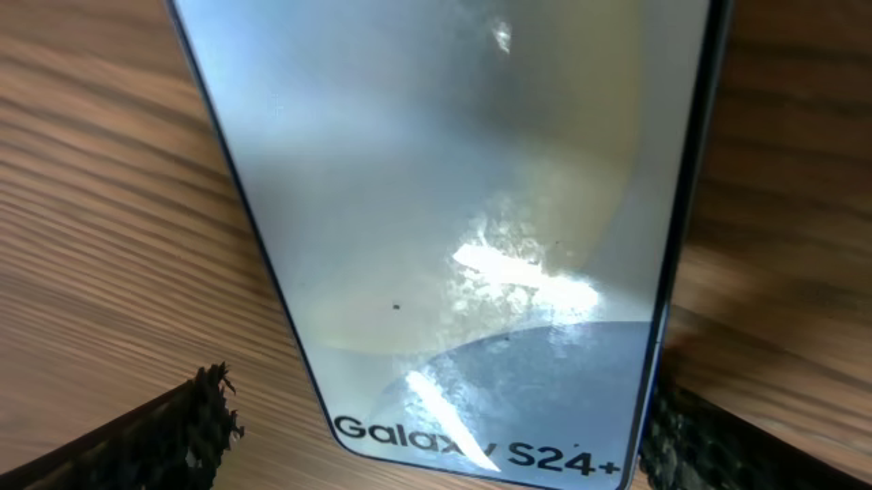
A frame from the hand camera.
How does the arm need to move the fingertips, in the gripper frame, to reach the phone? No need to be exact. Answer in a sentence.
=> The hand-frame displacement from the fingertips to the phone is 2mm left, 55mm up and 6mm back.
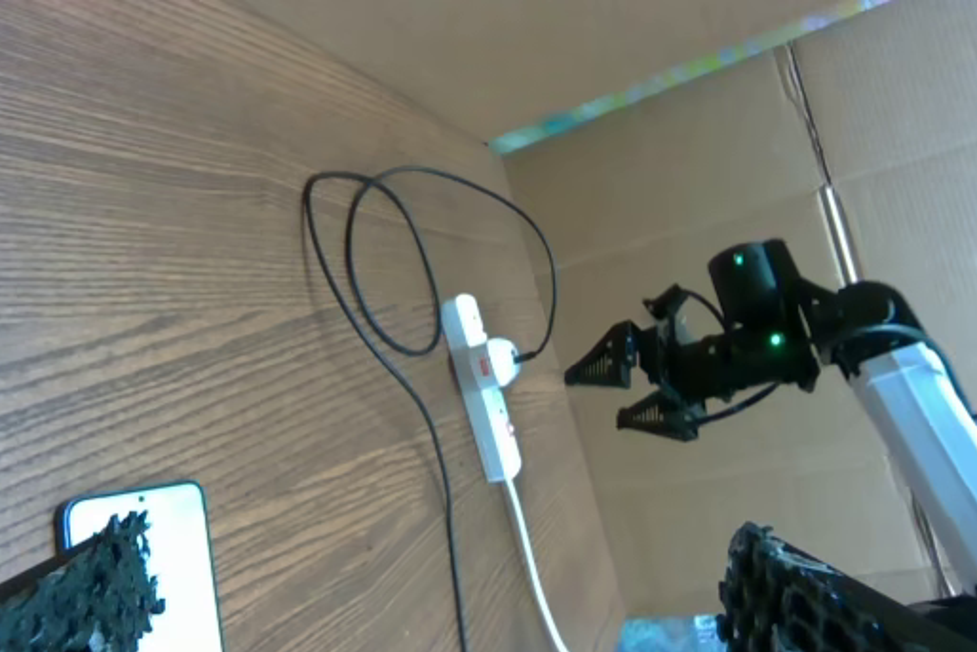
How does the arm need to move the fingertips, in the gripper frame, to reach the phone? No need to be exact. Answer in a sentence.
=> The hand-frame displacement from the fingertips to the phone is 126mm left, 187mm down and 139mm forward.
